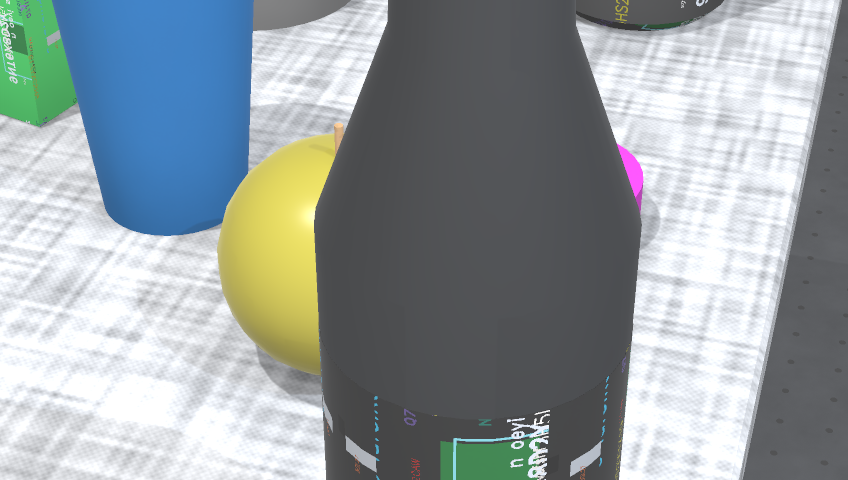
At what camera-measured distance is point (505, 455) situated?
0.289 m

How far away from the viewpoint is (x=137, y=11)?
47.5cm

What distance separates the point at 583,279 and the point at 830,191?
176.3 centimetres

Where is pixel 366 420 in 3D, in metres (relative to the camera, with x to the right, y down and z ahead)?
(-0.011, 0.033, 0.295)

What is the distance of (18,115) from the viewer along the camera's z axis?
1.936 ft

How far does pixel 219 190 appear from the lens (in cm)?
52.8

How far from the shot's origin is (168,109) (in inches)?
19.65

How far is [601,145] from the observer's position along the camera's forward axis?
0.906 ft

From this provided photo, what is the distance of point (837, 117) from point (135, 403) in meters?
1.781

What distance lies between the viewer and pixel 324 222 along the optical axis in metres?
0.287

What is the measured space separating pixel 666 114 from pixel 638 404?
0.542 feet

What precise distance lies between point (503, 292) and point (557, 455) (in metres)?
0.040

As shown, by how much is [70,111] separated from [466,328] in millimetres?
359

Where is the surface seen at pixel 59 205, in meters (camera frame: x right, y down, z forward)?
(-0.124, -0.012, 0.547)

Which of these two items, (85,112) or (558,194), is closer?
(558,194)

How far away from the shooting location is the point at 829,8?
665 millimetres

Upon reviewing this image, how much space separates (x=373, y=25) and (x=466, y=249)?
0.397m

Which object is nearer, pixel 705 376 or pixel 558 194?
pixel 558 194

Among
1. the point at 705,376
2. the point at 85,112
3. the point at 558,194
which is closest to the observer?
the point at 558,194

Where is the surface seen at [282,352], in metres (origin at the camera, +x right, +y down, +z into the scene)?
(-0.039, 0.031, 0.448)

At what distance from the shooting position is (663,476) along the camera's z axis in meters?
0.438

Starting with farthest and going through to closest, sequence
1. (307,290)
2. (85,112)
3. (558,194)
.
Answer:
(85,112) → (307,290) → (558,194)
